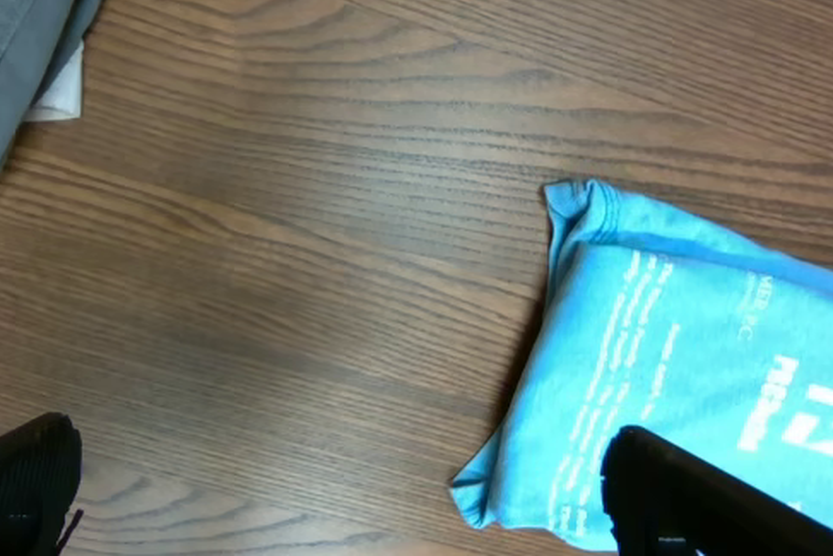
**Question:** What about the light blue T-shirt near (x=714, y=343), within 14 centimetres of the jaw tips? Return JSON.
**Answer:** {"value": false}

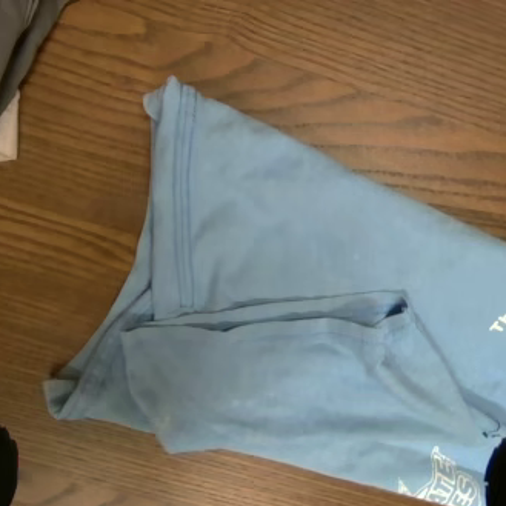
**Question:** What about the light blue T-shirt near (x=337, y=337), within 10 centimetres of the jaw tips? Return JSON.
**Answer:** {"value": false}

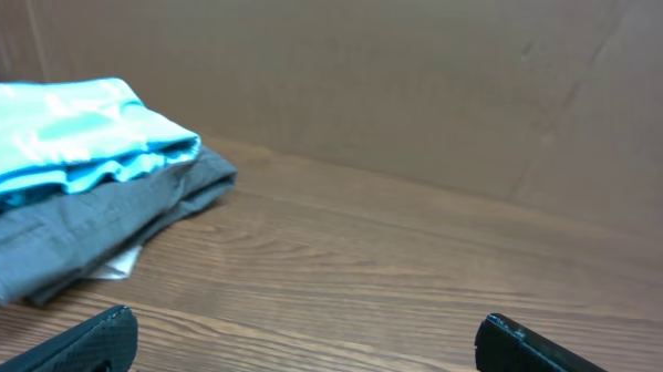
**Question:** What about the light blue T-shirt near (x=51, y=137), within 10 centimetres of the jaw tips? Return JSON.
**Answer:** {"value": false}

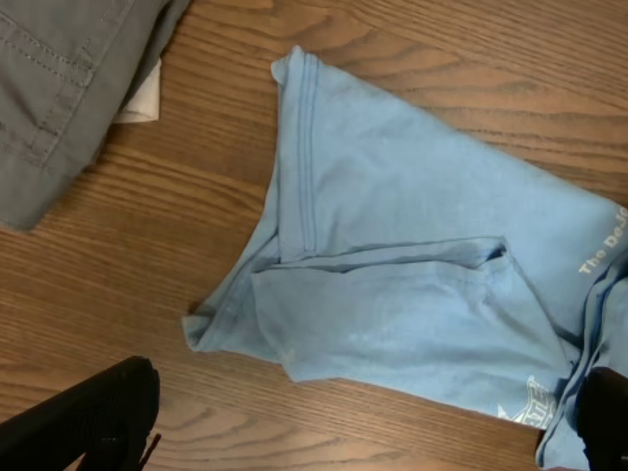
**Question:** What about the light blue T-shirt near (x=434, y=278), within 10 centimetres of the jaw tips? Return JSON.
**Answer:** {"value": false}

